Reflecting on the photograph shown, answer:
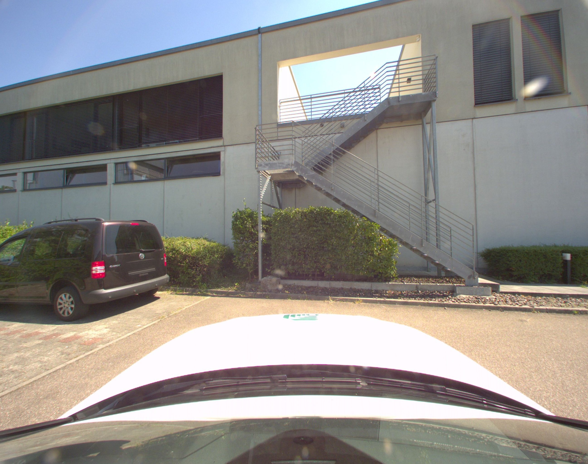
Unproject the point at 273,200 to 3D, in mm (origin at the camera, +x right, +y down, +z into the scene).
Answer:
(-937, -1122, 8313)

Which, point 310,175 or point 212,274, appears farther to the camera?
point 212,274

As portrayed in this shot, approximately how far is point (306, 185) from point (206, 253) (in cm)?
409

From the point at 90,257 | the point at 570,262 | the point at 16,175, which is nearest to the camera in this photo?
the point at 90,257

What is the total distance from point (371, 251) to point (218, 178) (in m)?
6.59

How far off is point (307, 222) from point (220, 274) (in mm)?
2965

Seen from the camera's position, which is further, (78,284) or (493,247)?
(493,247)

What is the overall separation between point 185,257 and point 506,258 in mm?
8585

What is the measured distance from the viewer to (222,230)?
8.77 meters

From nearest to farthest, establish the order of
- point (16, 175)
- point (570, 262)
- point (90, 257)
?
point (90, 257)
point (570, 262)
point (16, 175)

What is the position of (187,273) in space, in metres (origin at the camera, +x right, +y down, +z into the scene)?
(-3.10, 1.17, 6.17)

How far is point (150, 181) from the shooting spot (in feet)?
31.2

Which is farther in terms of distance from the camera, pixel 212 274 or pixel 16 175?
pixel 16 175

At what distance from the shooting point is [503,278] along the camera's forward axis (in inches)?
229

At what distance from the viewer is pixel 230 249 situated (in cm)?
753

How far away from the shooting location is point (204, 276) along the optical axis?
6.03 metres

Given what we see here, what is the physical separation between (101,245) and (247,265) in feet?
10.3

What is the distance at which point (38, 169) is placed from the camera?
11072mm

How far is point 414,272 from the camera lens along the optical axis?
659cm

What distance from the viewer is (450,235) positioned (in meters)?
6.00

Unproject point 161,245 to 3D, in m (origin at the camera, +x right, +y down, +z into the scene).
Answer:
(-3.24, 0.34, 5.22)

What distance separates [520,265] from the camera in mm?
5571

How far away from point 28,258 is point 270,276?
4.83 m
